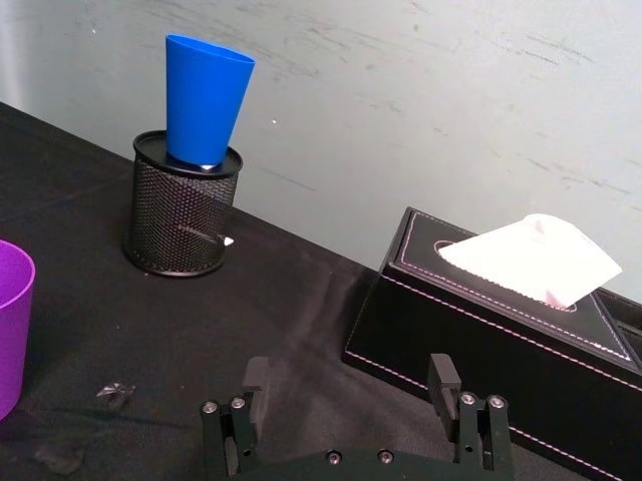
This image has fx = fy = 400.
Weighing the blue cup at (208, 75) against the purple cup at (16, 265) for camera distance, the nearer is the purple cup.
